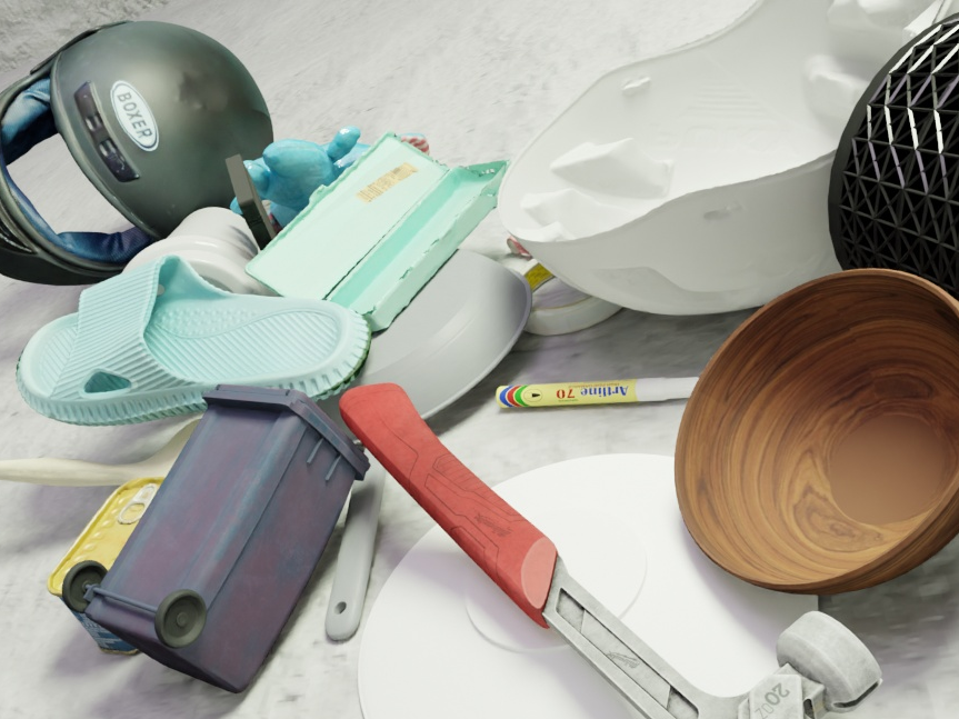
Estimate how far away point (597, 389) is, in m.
0.619
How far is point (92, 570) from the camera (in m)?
0.615
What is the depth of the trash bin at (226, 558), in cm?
58.0
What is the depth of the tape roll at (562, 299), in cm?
73.1
